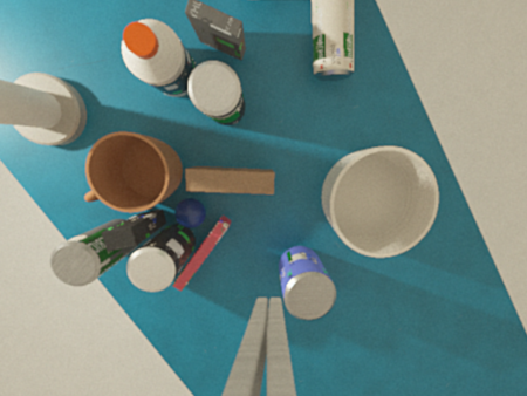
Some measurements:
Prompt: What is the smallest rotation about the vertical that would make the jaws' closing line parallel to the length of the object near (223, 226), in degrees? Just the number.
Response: 52

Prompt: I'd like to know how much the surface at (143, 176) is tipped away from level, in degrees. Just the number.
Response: 0

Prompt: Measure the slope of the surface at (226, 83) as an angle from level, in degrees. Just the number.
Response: 0

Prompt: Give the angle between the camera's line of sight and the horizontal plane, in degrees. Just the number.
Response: 82

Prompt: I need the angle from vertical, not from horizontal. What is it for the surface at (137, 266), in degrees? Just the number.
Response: 89

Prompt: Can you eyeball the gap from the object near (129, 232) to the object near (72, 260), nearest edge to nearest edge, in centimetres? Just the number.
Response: 0.9

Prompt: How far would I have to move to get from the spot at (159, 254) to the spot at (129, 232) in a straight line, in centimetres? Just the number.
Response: 4.2

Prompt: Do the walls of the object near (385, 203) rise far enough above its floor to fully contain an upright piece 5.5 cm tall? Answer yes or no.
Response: yes

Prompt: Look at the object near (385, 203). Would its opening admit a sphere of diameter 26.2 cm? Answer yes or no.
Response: no

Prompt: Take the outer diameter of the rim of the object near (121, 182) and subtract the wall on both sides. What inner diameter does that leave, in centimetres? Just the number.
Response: 8.7

